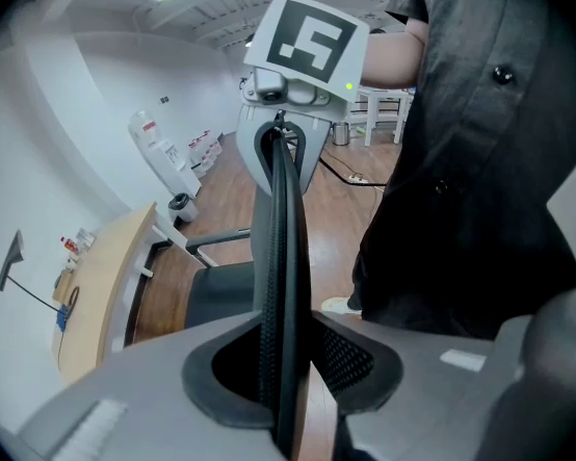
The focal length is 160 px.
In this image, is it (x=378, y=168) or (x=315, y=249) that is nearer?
(x=315, y=249)

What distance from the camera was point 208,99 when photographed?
3051 mm

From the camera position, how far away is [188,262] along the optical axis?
1.386 m

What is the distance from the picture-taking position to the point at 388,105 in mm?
2223

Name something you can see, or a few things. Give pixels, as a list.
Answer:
- backrest (281,279)

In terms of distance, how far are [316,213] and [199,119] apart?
11.255 ft

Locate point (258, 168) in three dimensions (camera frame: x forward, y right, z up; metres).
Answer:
(0.161, -0.032, 0.068)

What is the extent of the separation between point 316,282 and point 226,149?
3256 mm

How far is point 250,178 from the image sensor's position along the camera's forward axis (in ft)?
6.608

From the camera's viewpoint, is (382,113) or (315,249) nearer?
(315,249)

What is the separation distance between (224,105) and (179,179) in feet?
12.414

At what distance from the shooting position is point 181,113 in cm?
213.5

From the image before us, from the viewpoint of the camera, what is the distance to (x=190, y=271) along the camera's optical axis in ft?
4.334

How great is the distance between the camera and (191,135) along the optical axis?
8.162 ft

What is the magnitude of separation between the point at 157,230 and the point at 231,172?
4.413 feet

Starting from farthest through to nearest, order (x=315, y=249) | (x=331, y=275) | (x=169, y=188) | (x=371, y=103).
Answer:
1. (x=169, y=188)
2. (x=371, y=103)
3. (x=315, y=249)
4. (x=331, y=275)

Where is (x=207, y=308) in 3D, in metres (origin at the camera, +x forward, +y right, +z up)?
(0.627, -0.373, -0.361)

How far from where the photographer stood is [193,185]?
80.81 inches
